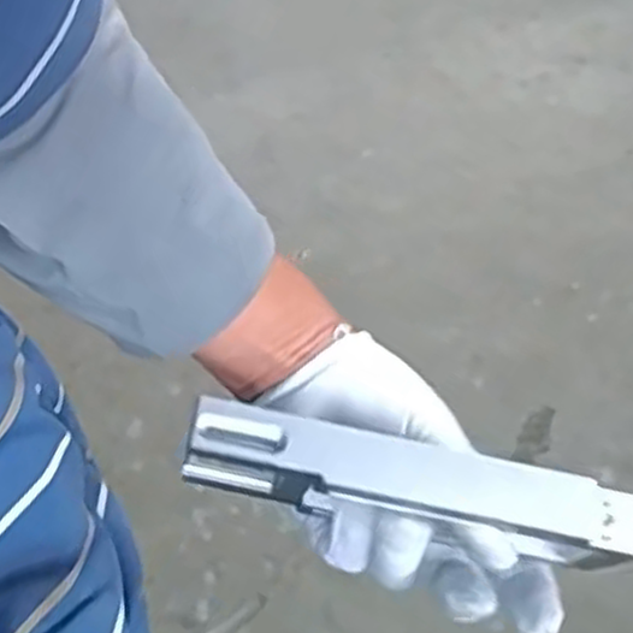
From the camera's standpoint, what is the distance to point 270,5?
1.33 metres

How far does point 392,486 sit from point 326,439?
31 millimetres

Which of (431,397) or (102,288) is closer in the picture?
(102,288)

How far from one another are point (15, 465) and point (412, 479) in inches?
6.30

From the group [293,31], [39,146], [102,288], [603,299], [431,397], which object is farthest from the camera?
[293,31]

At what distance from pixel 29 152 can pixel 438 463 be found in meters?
0.20

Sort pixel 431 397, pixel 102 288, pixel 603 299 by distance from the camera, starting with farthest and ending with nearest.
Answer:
pixel 603 299, pixel 431 397, pixel 102 288

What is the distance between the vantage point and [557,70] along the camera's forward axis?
134.4 cm

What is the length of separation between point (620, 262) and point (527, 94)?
28.4 centimetres

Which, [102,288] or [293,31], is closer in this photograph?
[102,288]

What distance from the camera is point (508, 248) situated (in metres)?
1.18

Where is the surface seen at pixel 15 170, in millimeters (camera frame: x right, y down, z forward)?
(-119, -58, 348)

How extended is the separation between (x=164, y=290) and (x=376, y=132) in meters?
0.91

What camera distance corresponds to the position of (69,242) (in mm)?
365

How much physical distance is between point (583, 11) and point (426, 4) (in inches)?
8.65

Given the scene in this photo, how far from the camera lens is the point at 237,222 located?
40.7 centimetres

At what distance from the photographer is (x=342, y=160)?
48.44 inches

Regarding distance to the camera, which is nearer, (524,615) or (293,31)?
(524,615)

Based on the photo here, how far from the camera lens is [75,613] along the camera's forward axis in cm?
36.7

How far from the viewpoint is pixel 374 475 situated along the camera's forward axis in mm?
369

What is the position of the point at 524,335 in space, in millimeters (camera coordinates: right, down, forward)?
(234, 21, 1121)

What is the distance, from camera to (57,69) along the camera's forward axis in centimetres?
33.2

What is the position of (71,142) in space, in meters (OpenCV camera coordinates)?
(-0.097, -0.069, 0.351)
